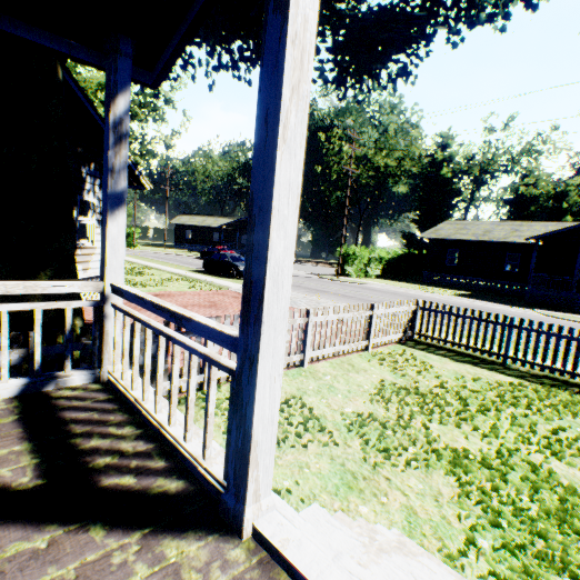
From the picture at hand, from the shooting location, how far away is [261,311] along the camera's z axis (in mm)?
1838

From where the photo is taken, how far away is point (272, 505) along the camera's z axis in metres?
2.10

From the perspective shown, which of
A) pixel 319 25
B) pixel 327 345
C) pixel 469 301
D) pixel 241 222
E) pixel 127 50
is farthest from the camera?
pixel 241 222

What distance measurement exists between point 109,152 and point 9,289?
159 cm

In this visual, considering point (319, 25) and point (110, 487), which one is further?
point (319, 25)

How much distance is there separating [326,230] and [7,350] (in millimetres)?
73237

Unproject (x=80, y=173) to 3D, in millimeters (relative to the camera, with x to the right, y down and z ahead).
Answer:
(-6480, -3589, 10554)

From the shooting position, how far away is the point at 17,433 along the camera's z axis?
8.66 ft

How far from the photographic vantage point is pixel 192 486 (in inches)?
91.8

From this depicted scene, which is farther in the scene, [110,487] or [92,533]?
[110,487]

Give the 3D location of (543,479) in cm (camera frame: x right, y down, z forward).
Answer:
(310, 232, 459)

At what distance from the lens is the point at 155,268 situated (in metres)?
24.8

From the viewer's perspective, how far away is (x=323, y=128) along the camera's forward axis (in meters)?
69.6

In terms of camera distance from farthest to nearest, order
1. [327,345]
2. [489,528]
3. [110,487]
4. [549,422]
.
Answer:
[327,345], [549,422], [489,528], [110,487]

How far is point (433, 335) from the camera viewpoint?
10972mm

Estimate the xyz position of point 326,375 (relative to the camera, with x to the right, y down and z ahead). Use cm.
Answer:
(73, 177, 750)

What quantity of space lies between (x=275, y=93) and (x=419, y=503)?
13.7 ft

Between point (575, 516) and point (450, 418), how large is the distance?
219 centimetres

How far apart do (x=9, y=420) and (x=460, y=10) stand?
10894mm

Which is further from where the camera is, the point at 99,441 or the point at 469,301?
the point at 469,301

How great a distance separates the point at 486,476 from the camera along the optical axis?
4465mm

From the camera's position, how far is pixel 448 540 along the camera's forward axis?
347 centimetres

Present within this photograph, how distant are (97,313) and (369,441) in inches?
154
